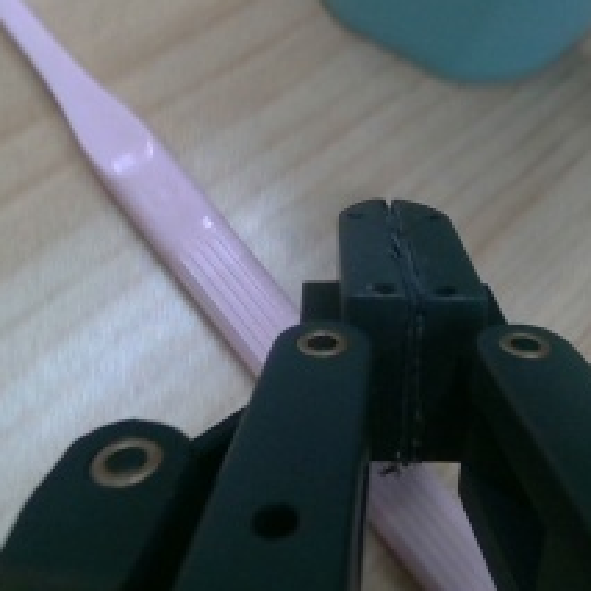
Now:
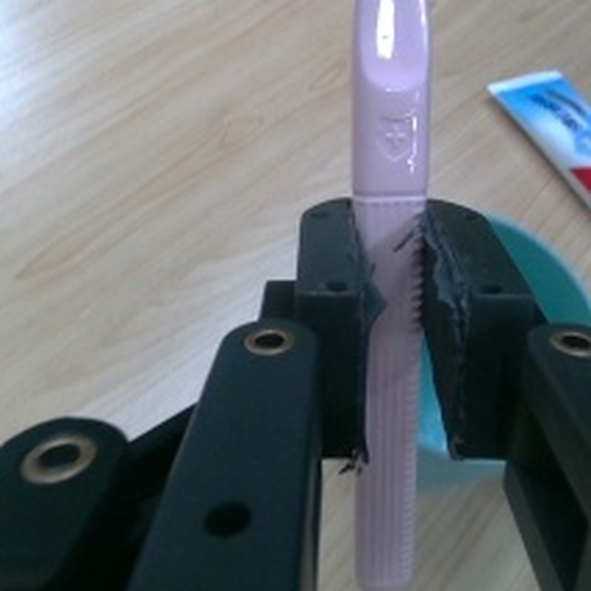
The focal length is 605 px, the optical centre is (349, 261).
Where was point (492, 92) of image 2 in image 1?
out of view
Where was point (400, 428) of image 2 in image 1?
moved
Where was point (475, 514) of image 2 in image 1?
[559, 141]
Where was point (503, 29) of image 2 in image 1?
out of view
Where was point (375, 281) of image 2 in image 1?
moved
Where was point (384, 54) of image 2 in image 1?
moved
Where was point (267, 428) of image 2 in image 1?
on the gripper
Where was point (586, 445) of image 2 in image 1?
on the gripper
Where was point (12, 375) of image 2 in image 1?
out of view
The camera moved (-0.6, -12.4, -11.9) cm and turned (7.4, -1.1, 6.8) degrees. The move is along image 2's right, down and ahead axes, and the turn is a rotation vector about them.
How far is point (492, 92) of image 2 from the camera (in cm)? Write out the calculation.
In image 1: out of view, so can't triangulate
Depth ≈ 37.9 cm
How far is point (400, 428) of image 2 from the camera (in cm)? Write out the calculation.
In image 1: it moved, so can't triangulate
Depth ≈ 11.3 cm
